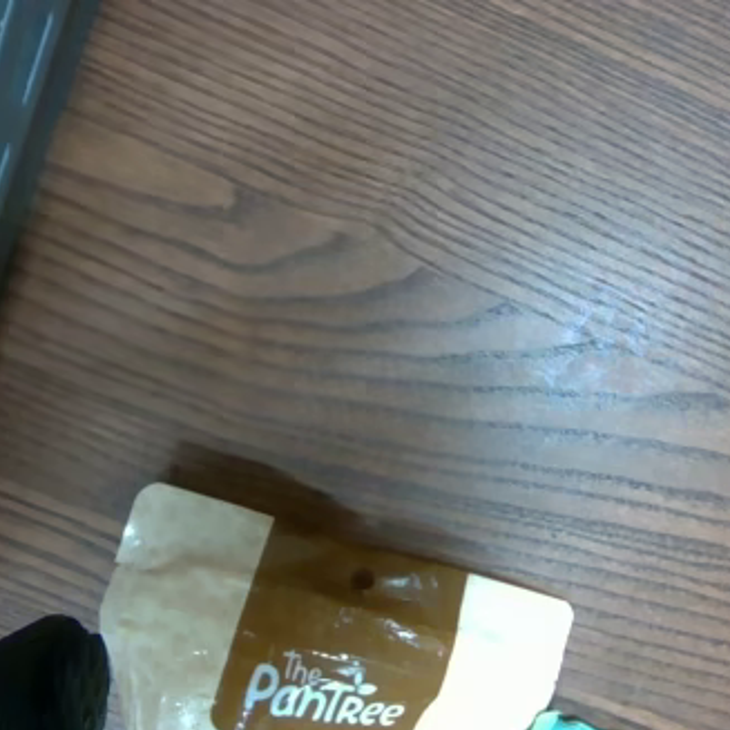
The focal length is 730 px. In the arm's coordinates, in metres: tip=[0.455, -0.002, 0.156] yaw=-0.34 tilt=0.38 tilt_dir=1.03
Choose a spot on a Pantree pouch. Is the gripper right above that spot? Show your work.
Pantree pouch: at (335, 668)
Where the gripper would land: (402, 462)
Error right in the image ≈ -0.021 m
Error up in the image ≈ -0.060 m
Image right, in the arm's axes = (cos(yaw), sin(yaw)) = (cos(-0.34), sin(-0.34)) = (0.943, -0.333)
Image up, in the arm's axes = (-sin(yaw), cos(yaw)) = (0.333, 0.943)
Move = error right × image right + error up × image up = -0.021 × (0.943, -0.333) + (-0.060) × (0.333, 0.943) = (-0.040, -0.050) m
New position = tip + move = (0.455, -0.002) + (-0.040, -0.050) = (0.415, -0.052) m
Distance to move = √((-0.040)² + (-0.050)²) = 0.064 m
Lined up (within 0.02 m)? 0.064 ≥ 0.02, so no
